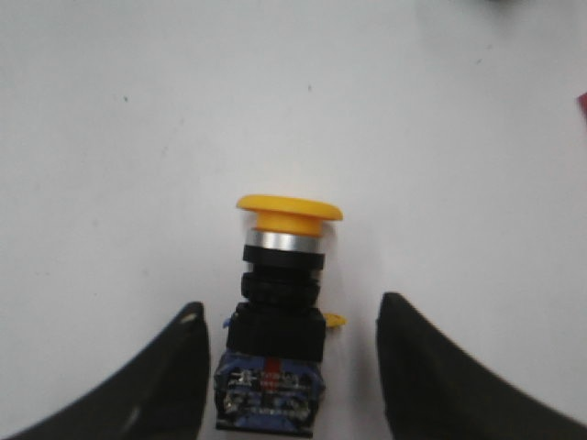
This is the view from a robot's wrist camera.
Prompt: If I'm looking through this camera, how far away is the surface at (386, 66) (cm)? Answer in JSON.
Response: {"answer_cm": 16.8}

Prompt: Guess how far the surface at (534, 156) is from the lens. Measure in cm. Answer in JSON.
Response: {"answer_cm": 16.9}

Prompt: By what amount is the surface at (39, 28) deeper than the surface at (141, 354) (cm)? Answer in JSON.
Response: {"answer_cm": 7.5}

